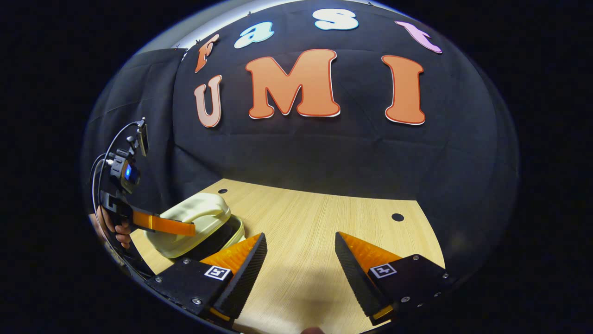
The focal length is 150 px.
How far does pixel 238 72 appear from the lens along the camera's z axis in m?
0.44

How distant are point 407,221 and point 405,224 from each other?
0.03 metres

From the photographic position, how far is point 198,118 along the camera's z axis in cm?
60.9

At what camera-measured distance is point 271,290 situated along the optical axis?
0.893 feet

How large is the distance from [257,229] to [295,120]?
1.482ft

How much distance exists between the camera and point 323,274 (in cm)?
31.7

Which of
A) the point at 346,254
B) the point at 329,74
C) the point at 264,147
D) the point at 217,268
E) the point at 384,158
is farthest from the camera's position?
the point at 264,147

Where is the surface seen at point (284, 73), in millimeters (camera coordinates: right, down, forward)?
(-38, -434, 417)

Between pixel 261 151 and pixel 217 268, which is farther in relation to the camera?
pixel 261 151

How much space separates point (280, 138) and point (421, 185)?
0.64 meters

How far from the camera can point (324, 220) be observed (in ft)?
1.72

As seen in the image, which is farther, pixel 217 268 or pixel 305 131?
pixel 305 131

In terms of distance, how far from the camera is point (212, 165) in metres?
0.76

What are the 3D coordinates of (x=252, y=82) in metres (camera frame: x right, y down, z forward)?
(-0.165, -0.433, 0.460)

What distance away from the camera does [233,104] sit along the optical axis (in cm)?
53.3

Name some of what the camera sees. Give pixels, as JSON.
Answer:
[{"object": "suitcase", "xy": [195, 216]}]

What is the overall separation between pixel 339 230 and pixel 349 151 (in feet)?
1.03

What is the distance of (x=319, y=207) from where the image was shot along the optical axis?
596 mm
